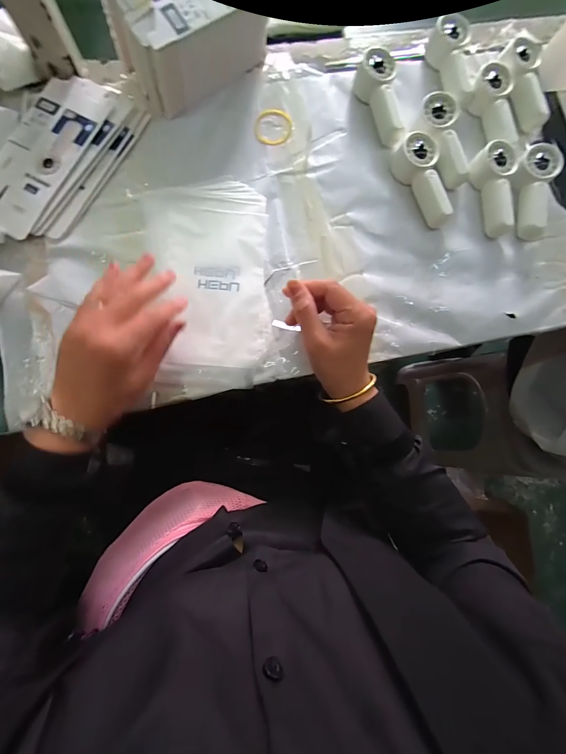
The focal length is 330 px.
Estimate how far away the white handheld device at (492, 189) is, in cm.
41.5
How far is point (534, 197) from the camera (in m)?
0.399
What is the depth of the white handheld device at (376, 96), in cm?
41.7
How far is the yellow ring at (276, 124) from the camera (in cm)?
41.9
